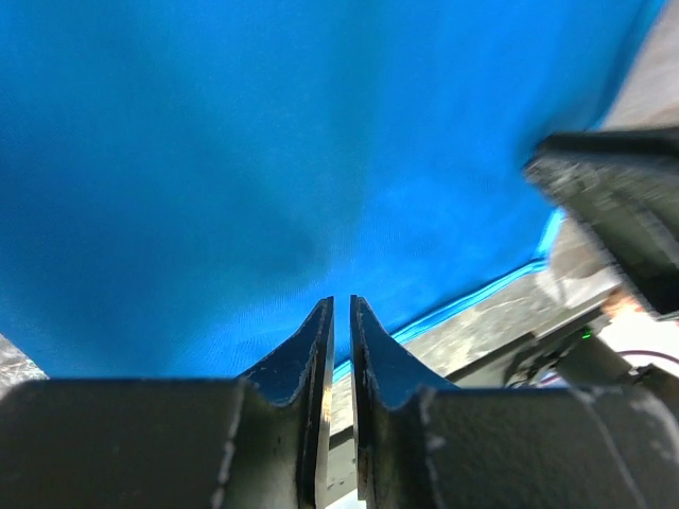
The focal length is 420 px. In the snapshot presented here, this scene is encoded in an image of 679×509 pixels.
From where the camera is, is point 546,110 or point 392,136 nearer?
point 392,136

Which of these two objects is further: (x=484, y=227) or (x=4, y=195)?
(x=484, y=227)

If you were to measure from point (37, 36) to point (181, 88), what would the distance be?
2.6cm

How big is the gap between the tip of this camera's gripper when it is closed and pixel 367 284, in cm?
3.5

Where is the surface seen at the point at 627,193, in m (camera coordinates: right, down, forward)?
(0.105, -0.023, 0.154)

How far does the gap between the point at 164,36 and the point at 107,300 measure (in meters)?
0.072

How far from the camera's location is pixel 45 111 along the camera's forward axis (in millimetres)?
82

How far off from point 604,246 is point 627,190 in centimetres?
2.9

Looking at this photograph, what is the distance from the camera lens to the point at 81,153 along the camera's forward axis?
0.090 m

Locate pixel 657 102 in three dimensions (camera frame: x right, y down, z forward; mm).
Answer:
(173, -86, 229)

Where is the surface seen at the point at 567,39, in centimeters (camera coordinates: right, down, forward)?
(8.2, -8.0, 15.2)

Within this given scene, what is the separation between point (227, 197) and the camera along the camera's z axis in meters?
0.117

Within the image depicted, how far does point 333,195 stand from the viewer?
0.455ft

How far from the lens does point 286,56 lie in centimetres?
10.1

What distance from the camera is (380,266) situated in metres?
0.179

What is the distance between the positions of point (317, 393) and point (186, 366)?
0.070m

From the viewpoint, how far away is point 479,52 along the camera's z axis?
0.134 m

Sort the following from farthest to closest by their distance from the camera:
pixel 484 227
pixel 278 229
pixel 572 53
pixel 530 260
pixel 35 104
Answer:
pixel 530 260, pixel 484 227, pixel 572 53, pixel 278 229, pixel 35 104

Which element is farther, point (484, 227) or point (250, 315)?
point (484, 227)

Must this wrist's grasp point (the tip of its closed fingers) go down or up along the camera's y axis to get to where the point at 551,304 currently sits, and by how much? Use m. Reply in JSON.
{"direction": "down", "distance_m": 0.025}

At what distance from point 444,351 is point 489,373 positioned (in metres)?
0.127

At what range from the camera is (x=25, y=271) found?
9.9 cm

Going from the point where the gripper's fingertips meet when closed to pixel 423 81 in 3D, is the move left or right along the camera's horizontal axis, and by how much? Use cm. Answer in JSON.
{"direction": "right", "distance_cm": 2.6}

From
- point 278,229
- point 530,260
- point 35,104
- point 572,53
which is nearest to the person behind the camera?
point 35,104

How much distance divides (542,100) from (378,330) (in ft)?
0.400

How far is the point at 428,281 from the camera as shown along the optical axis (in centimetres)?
21.1

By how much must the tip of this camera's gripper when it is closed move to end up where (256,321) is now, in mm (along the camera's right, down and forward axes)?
(-32, 6, 8)
